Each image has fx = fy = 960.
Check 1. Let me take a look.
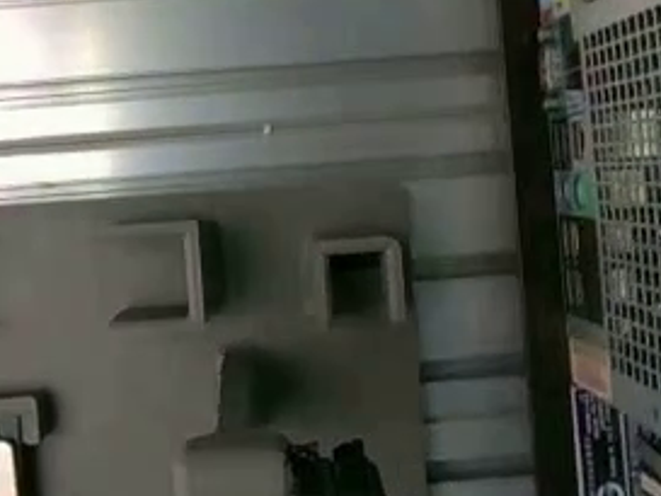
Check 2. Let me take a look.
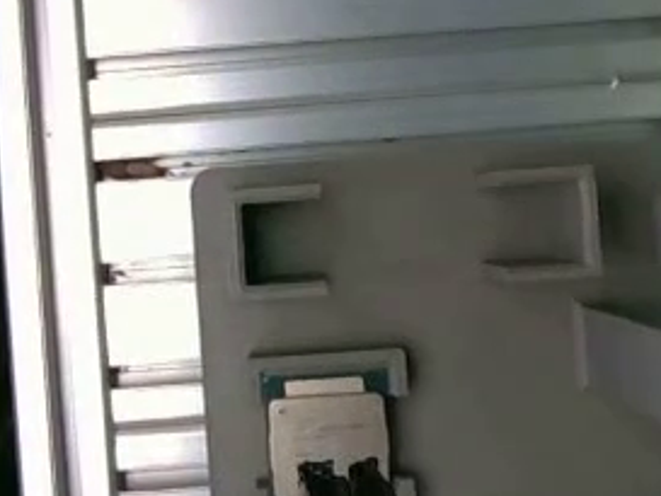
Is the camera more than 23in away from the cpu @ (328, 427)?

No

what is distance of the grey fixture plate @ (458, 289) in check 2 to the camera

Approx. 14.6in

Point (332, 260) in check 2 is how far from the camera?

Approx. 14.4in

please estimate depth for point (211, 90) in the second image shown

Approx. 14.4in

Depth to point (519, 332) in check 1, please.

Approx. 15.1in

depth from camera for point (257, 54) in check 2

Approx. 14.5in

